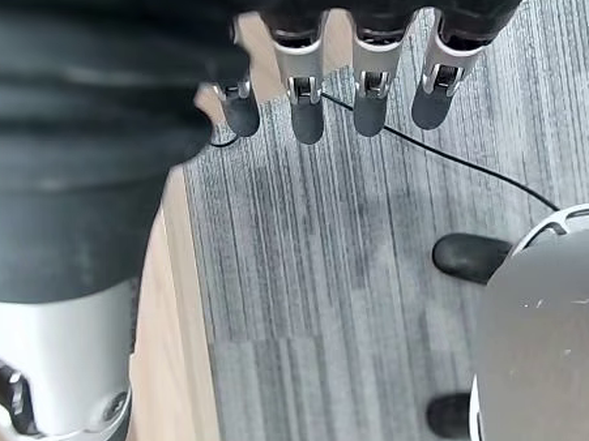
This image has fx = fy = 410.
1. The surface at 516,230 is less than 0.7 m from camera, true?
yep
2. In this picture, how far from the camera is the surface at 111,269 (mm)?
about 64 mm
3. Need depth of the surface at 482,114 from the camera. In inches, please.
about 22.8 in
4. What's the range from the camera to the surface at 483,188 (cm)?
about 58.3 cm
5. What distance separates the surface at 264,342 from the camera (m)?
about 0.683 m
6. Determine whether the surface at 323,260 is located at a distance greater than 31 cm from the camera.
yep
